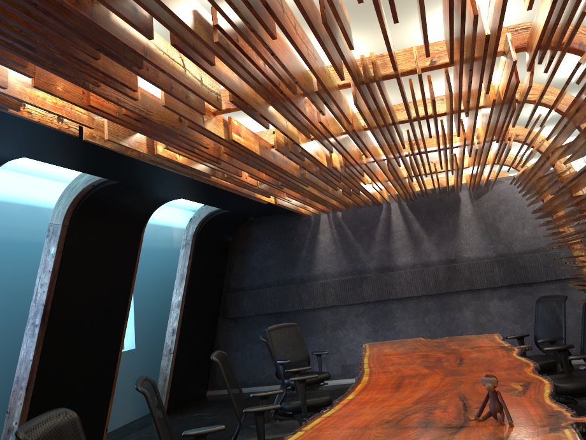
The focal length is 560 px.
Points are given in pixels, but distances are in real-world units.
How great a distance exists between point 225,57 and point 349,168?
3599mm

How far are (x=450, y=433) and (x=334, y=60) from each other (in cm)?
215

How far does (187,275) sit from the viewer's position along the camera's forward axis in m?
9.47

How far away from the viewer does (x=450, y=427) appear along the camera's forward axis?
3.34 meters

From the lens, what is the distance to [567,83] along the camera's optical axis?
392 cm

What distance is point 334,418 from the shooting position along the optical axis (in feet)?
12.9

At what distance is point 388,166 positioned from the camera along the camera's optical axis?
6.85 metres

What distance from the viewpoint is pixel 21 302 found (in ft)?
23.8

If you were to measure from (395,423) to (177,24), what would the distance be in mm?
2627

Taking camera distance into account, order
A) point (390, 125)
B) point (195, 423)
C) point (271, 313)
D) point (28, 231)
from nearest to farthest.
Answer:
point (390, 125) → point (28, 231) → point (195, 423) → point (271, 313)

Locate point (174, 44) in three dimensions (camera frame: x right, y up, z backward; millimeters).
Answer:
(-600, 881, -2727)

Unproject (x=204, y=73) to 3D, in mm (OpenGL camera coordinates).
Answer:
(-593, 970, -3617)

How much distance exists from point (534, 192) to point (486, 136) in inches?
83.7

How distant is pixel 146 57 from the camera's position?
2.86 metres

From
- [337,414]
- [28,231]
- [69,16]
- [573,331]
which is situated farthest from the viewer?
[573,331]

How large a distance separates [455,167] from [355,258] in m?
3.24

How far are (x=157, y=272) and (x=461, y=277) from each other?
17.8ft

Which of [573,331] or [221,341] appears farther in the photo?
[221,341]

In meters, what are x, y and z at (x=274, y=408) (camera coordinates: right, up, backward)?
(-0.15, -1.43, -4.63)

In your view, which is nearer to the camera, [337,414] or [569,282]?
[337,414]

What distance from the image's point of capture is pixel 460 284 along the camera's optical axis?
9822mm

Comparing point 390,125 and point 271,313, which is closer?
point 390,125

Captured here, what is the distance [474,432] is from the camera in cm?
318
